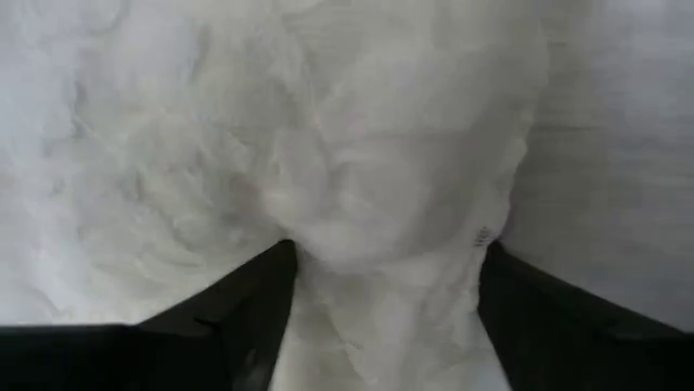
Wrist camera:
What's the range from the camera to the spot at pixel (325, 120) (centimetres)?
The z-distance from the camera to the spot at pixel (325, 120) is 10.6 centimetres.

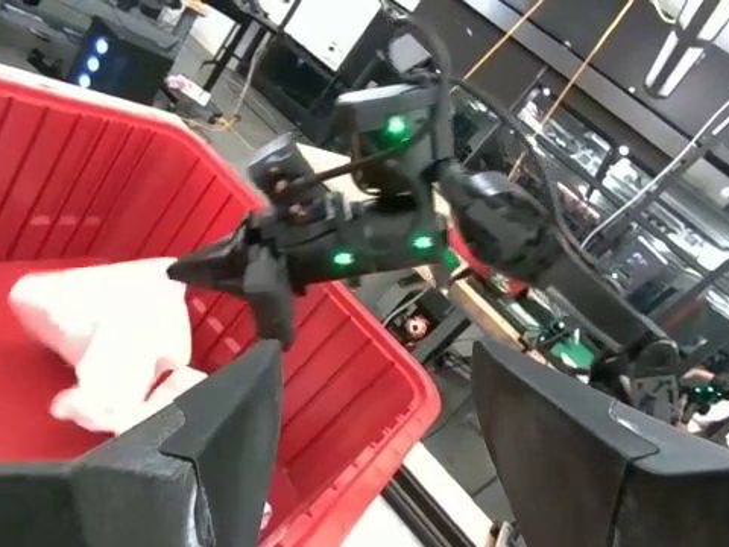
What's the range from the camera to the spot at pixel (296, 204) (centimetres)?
The z-distance from the camera to the spot at pixel (296, 204) is 34.1 centimetres.

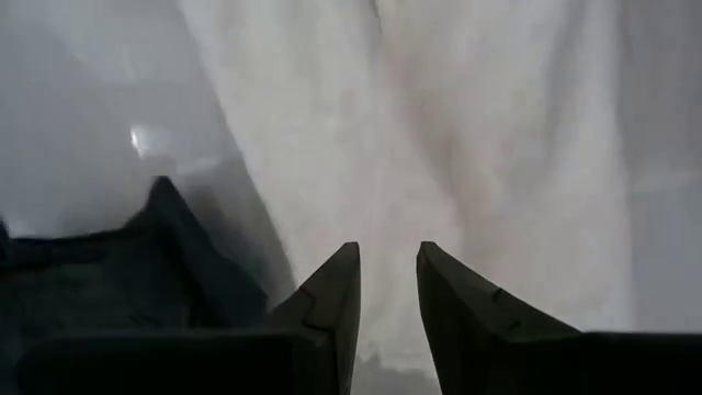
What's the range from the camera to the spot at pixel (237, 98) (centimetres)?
The z-distance from the camera to the spot at pixel (237, 98) is 25.5 centimetres.

